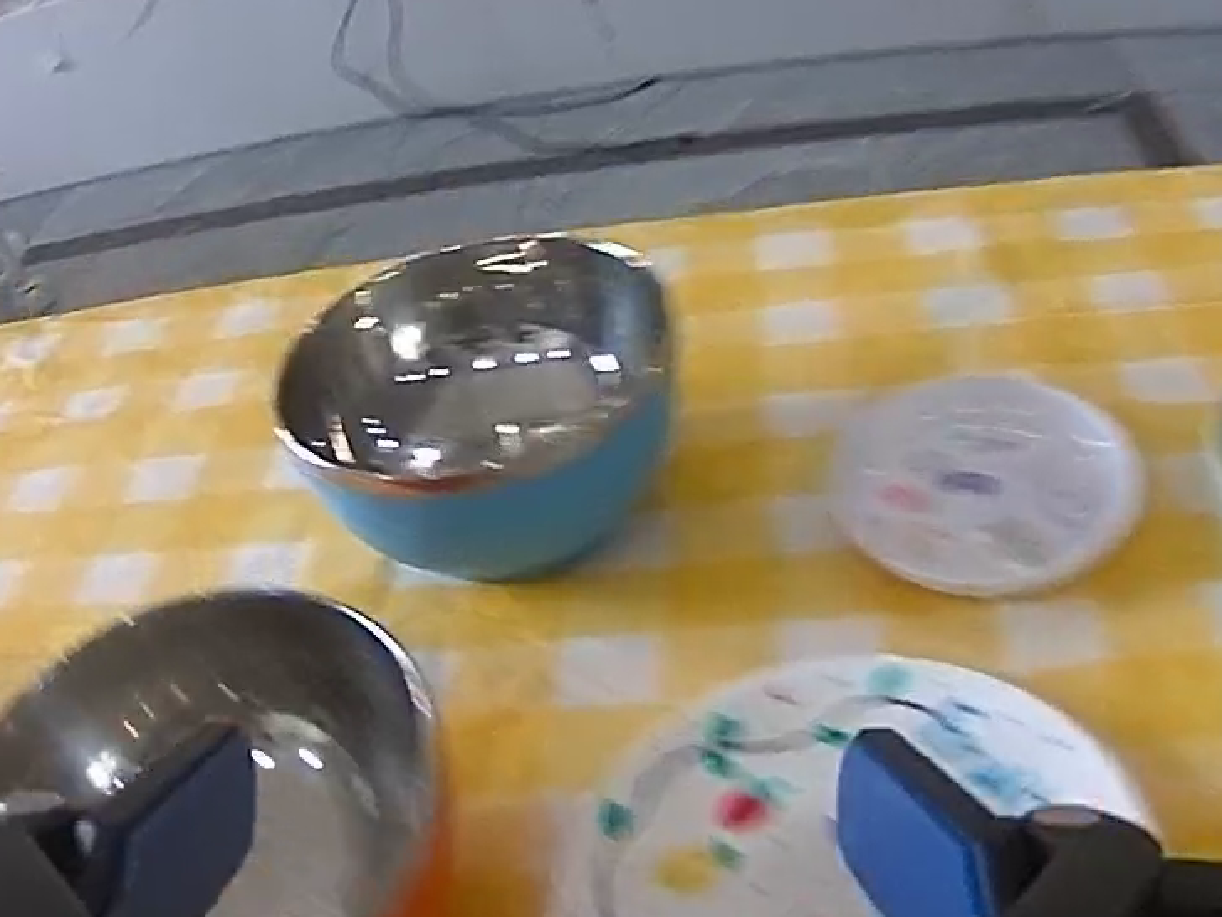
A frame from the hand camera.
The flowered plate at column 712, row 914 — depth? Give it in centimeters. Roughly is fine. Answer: The flowered plate at column 712, row 914 sits about 29 centimeters away.
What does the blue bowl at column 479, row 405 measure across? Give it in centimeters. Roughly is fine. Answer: That'd be about 12 centimeters.
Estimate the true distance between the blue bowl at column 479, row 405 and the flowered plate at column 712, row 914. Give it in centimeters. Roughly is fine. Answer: Straight line: 19 centimeters.
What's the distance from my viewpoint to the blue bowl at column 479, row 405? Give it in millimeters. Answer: 410 millimeters.
